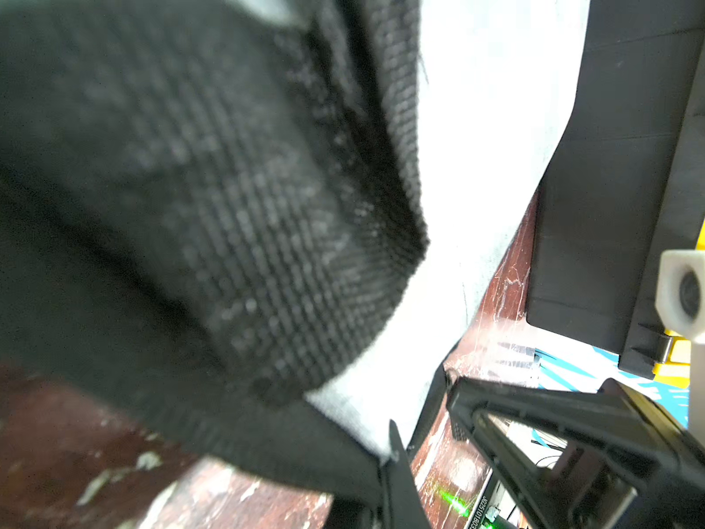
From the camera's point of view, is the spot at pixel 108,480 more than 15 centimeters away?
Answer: No.
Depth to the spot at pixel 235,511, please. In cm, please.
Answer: 9.8 centimeters.
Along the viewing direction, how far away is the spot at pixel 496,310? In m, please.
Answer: 0.276 meters.
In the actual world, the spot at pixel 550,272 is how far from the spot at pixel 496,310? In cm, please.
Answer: 11.6 centimeters.
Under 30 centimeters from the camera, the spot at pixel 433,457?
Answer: Yes.
